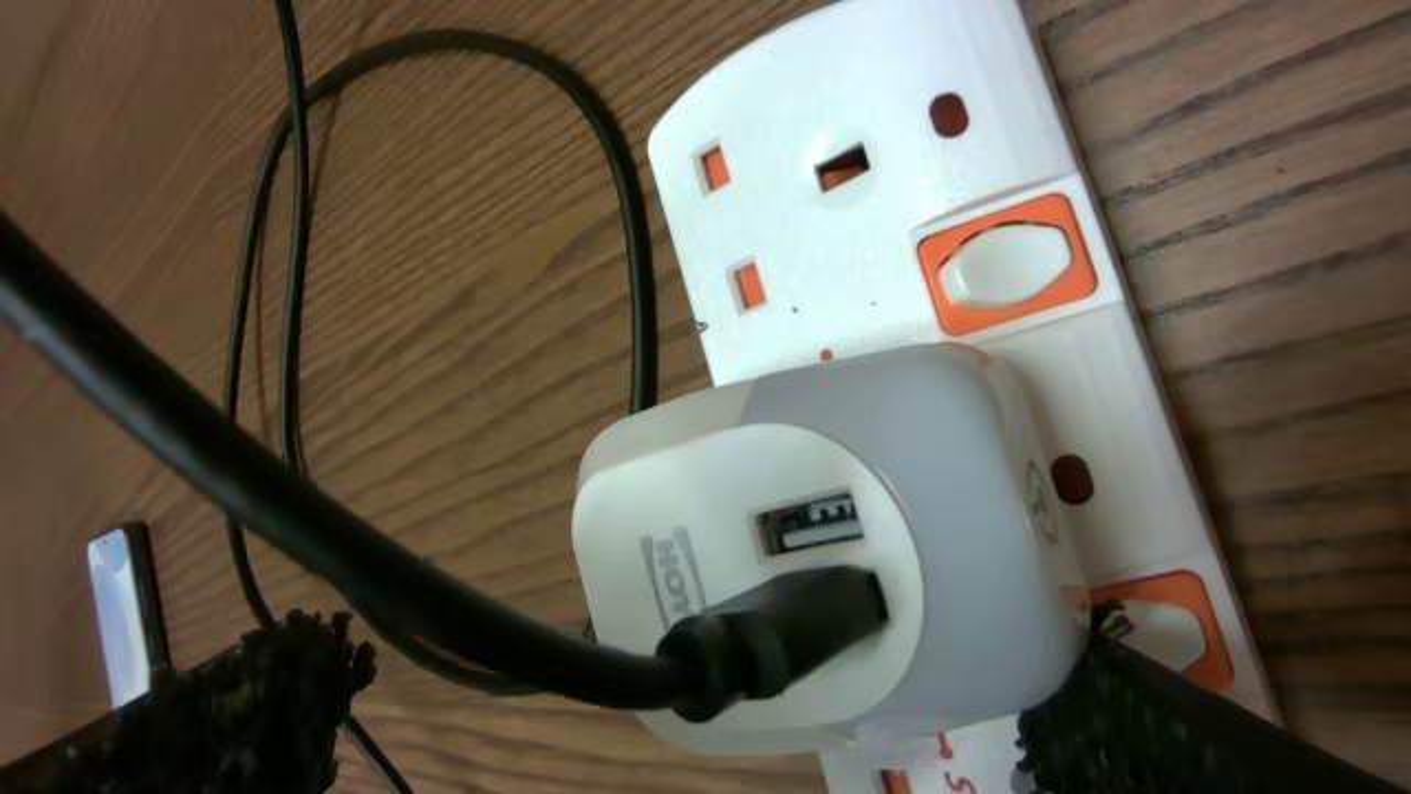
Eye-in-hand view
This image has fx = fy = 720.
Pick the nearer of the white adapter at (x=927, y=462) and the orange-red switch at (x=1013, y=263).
the white adapter
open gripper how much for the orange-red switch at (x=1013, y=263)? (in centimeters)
roughly 2.1 centimeters
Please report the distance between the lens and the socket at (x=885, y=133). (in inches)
roughly 4.2 inches
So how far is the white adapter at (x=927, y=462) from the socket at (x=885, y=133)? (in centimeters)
roughly 5.6 centimeters
